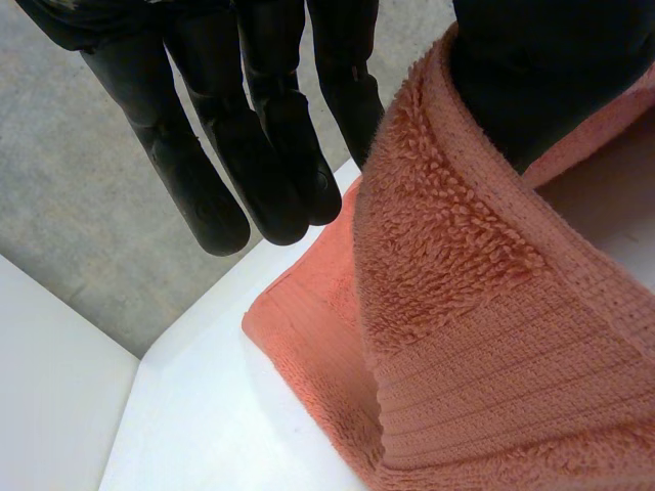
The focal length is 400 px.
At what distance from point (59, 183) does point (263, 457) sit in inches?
20.36

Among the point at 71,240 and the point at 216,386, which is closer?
the point at 216,386

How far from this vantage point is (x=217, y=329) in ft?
1.575

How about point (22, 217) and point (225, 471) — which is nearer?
point (225, 471)

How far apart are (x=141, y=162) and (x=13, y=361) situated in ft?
0.994

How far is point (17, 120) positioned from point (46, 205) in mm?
116

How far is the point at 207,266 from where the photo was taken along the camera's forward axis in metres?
0.649

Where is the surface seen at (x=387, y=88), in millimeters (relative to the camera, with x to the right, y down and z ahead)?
(98, -268, 668)

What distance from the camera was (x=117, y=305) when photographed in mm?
623

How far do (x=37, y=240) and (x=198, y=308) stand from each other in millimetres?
246

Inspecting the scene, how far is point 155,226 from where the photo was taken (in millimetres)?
614

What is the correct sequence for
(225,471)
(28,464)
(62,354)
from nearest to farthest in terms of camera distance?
(225,471) < (28,464) < (62,354)

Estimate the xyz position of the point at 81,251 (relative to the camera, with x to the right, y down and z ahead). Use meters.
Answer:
(-0.367, 0.003, 0.592)

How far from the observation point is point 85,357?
1.740 feet

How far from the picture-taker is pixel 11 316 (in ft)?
1.580

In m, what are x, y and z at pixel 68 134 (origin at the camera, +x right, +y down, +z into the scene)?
(-0.363, -0.160, 0.555)

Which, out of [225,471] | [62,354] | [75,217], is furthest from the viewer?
[75,217]

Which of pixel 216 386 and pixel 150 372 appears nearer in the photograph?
pixel 216 386

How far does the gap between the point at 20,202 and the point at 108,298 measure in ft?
0.588

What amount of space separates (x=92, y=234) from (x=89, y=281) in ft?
0.240

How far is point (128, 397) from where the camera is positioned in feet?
1.749

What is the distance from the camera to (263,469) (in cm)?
23.8

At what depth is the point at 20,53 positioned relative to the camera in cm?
52.1
